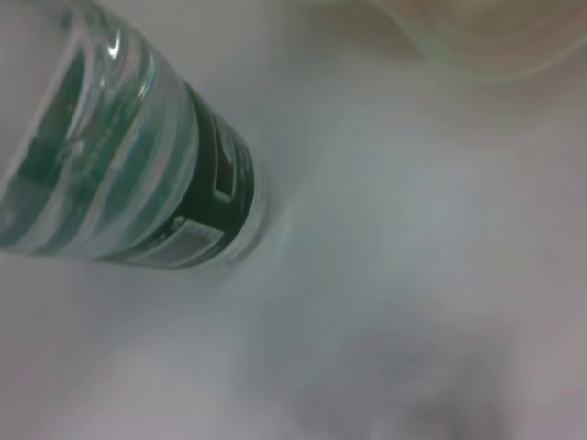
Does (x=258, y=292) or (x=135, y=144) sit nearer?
(x=135, y=144)

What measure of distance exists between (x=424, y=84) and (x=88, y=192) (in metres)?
0.14

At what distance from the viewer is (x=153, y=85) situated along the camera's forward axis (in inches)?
4.80

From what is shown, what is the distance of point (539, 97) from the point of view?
0.681ft

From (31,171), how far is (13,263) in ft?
0.51

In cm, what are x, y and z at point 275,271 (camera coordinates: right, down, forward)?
(-0.9, 2.0, 21.6)

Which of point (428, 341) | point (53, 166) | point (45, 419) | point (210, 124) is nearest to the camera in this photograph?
point (53, 166)

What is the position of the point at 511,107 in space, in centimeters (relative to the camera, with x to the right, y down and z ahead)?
(7.9, -4.3, 20.9)

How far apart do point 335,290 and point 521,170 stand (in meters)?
0.08

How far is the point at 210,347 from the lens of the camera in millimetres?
217

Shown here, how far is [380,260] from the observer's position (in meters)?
0.21

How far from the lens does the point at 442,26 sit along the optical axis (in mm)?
218

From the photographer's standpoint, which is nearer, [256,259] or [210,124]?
[210,124]

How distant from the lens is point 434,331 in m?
0.20

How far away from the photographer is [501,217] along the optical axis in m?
0.20

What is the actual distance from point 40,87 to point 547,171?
171mm

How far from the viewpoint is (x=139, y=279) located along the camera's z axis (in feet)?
0.74

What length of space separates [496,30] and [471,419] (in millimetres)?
144

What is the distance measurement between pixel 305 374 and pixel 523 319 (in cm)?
8.0

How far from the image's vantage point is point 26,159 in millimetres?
102

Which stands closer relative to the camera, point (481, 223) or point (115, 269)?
point (481, 223)

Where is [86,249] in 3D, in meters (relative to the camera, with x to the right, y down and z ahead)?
(-0.050, 0.007, 0.131)

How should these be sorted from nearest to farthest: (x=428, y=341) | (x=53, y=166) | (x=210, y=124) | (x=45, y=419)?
(x=53, y=166) < (x=210, y=124) < (x=428, y=341) < (x=45, y=419)
